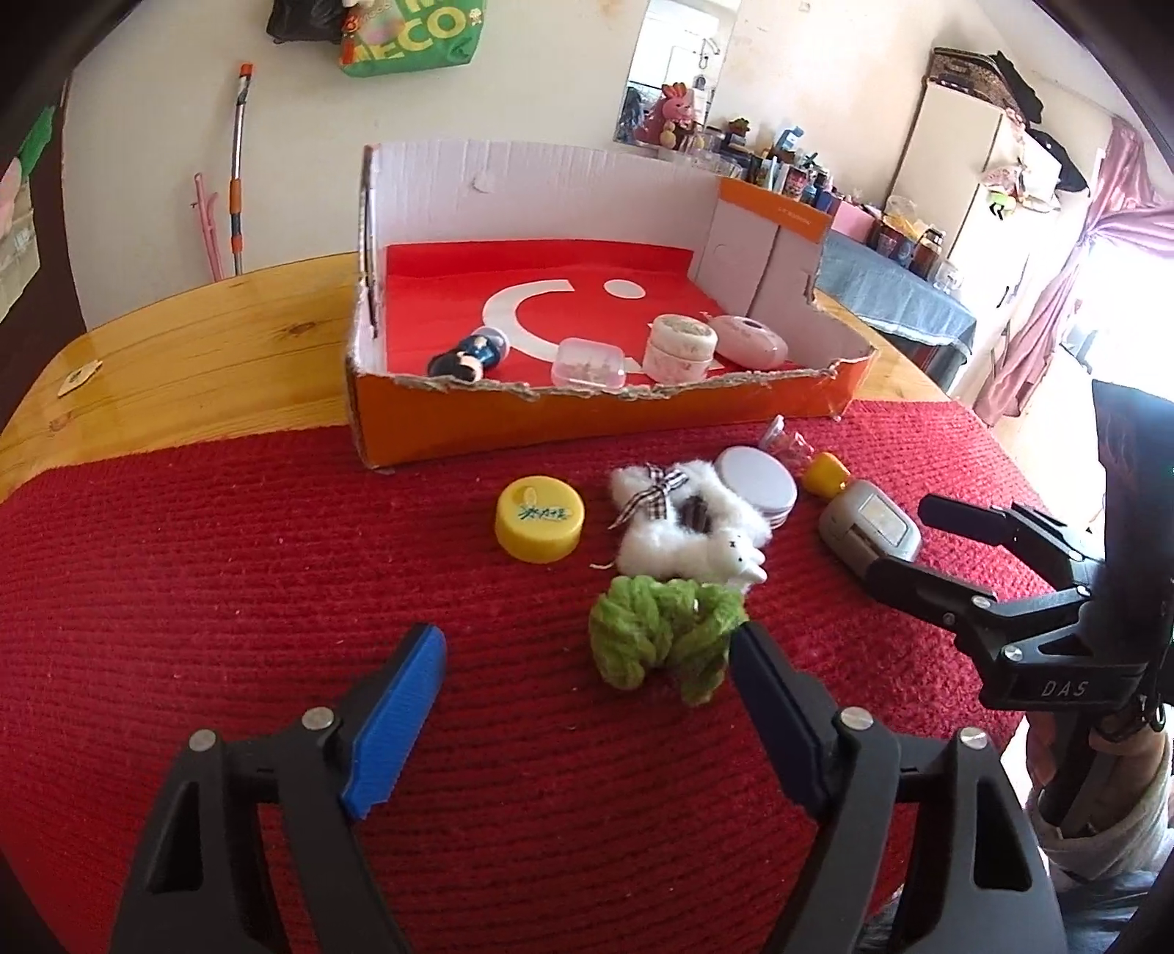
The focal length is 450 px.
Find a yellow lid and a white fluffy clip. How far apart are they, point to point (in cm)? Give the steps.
Yellow lid: at (540, 518), depth ≈ 14.5 cm
White fluffy clip: at (690, 525), depth ≈ 15.4 cm
Gap across the image ≈ 5.1 cm
Depth gap = 15.4 − 14.5 = 0.9 cm
Distance = √(gap across the image² + depth gap²) = √(5.1² + 0.9²) = 5.2 cm
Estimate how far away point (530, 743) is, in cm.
10.9
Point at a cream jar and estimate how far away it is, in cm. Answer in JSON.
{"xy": [679, 346], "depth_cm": 21.1}
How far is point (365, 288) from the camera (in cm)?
16.9
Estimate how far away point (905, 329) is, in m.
1.027
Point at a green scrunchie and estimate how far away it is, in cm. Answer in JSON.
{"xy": [661, 635], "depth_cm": 11.5}
